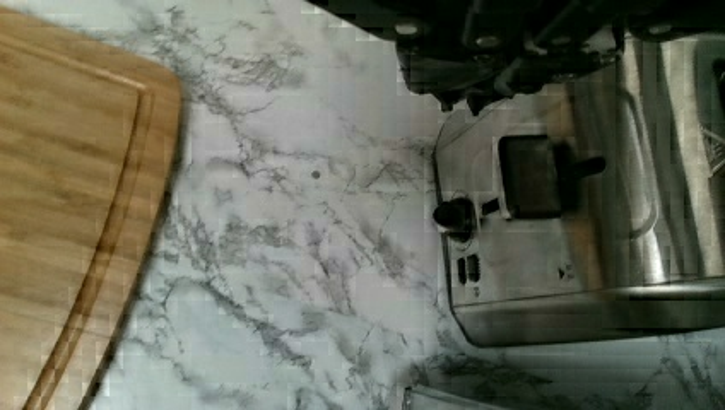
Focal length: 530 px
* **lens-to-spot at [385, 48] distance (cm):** 40.9
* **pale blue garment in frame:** no
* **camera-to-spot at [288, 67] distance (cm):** 38.4
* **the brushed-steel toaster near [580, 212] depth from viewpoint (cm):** 23.9
